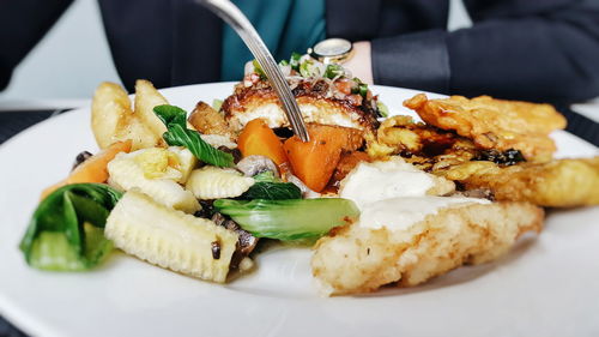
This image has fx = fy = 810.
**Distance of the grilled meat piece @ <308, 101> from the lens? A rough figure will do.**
The grilled meat piece @ <308, 101> sits about 45 cm away.

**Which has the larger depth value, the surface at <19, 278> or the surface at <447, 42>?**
It would be the surface at <447, 42>.

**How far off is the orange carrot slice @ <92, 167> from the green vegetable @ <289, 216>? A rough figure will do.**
Straight line: 9 cm.

